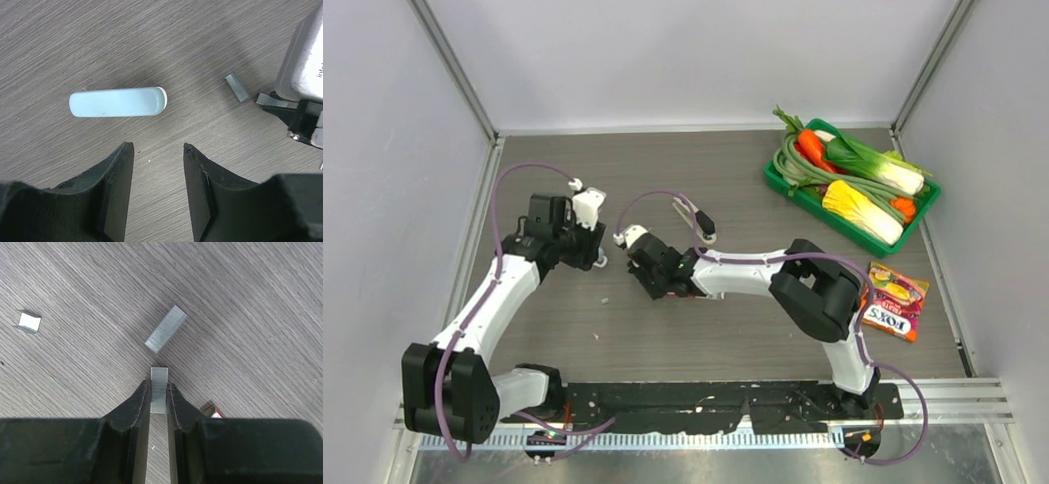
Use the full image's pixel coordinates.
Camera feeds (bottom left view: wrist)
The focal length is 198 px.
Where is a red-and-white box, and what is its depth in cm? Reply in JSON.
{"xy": [212, 411], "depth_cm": 15.1}
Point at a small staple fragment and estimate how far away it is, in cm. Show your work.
Location: (29, 322)
Edges: (23, 331), (31, 312)
Span in pixels = √((31 - 23)² + (331 - 312)²) = 21 px
True span ≈ 1.5 cm
Distance from the camera = focal length · true span / span in pixels = 198 · 1.5 / 21 = 14.1 cm
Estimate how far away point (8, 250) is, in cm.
13.5
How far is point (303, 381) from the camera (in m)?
0.149
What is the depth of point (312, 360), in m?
0.145
